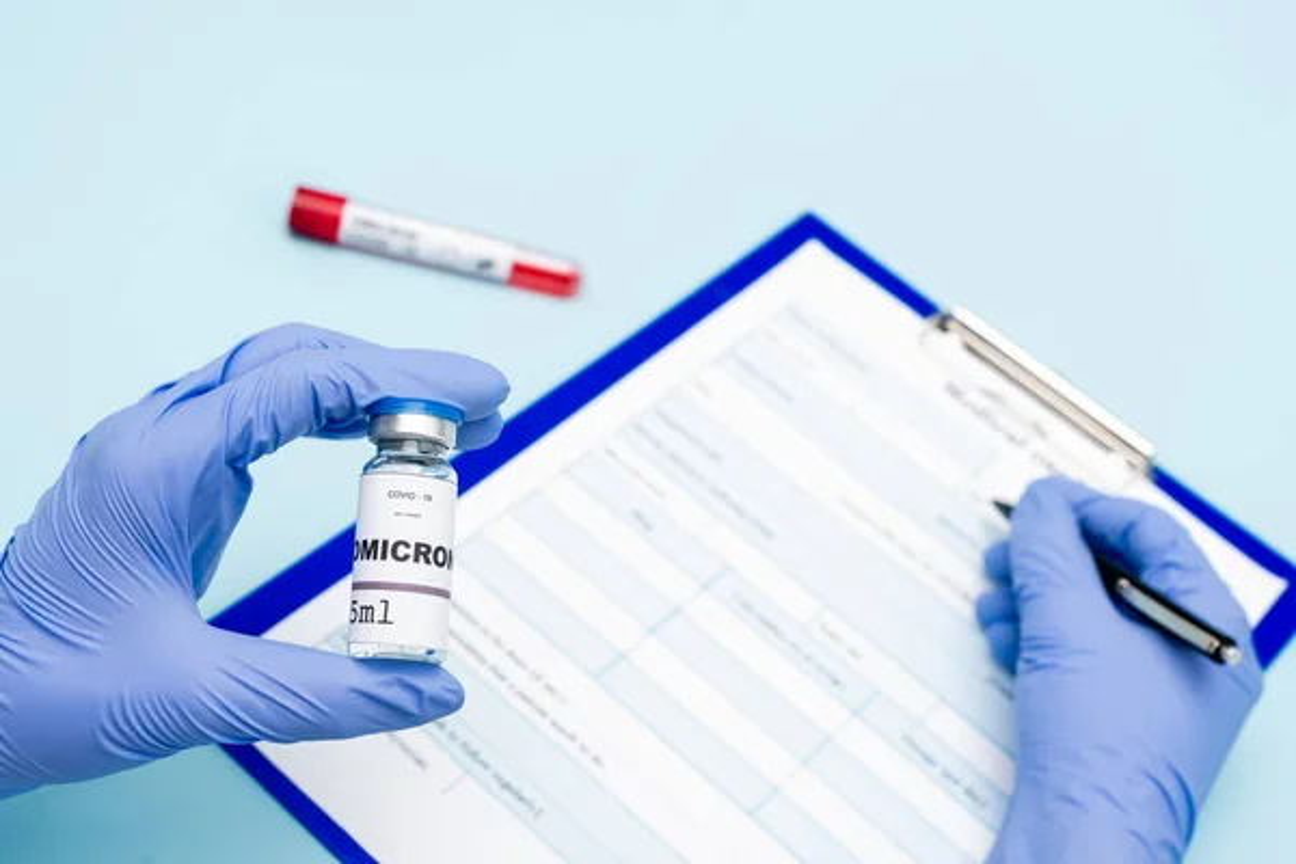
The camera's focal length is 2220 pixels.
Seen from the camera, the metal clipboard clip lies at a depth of seventy-one centimetres.
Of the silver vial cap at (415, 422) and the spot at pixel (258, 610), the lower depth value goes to the silver vial cap at (415, 422).
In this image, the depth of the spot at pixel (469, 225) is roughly seventy-three centimetres.
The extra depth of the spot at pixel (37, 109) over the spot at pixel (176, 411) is fourteen centimetres.
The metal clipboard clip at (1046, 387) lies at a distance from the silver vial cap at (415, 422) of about twenty-five centimetres.
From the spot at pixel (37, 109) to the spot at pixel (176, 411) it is nineteen centimetres.
